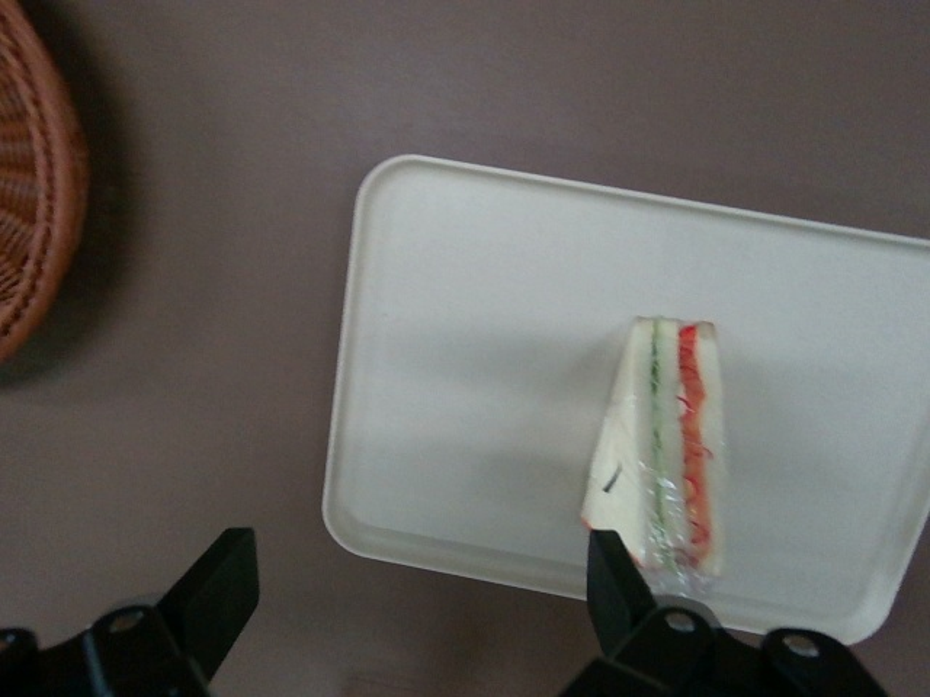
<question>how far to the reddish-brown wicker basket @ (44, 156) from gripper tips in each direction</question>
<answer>212mm to the left, 134mm up and 160mm forward to reach the reddish-brown wicker basket.</answer>
